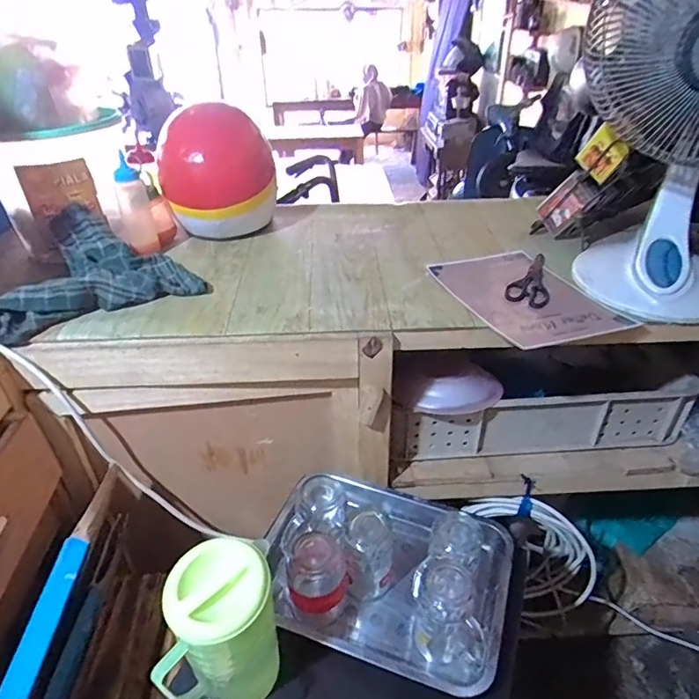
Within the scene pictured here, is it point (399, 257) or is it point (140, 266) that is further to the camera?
point (399, 257)

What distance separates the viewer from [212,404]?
0.840m

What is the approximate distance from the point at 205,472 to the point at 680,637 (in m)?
1.332

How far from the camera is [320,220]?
3.757ft

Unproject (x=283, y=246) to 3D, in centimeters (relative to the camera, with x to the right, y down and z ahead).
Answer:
(-13.2, -20.4, 100.3)

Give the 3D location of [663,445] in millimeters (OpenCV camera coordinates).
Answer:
(641, 195, 1030)

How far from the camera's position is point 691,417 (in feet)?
3.411

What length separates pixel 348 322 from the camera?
0.783 m

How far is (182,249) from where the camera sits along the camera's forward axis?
1040mm

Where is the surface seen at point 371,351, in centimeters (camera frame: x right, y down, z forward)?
(3.4, 0.3, 76.3)

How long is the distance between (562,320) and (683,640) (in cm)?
113.7

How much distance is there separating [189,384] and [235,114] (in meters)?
0.565

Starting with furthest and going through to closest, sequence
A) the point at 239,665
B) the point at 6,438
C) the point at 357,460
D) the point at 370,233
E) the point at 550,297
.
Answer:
1. the point at 370,233
2. the point at 357,460
3. the point at 550,297
4. the point at 6,438
5. the point at 239,665

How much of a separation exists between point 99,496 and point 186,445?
0.537 ft

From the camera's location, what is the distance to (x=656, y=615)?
1.311 metres

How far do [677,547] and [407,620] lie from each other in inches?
44.97

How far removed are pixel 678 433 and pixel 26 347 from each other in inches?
47.43

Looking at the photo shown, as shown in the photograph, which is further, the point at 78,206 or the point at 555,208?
the point at 555,208

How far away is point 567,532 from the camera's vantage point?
3.303 feet

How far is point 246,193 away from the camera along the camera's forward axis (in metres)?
1.044

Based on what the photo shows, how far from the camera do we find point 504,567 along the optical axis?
29.91 inches

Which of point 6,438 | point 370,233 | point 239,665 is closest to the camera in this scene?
point 239,665

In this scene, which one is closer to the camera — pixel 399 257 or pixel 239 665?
pixel 239 665
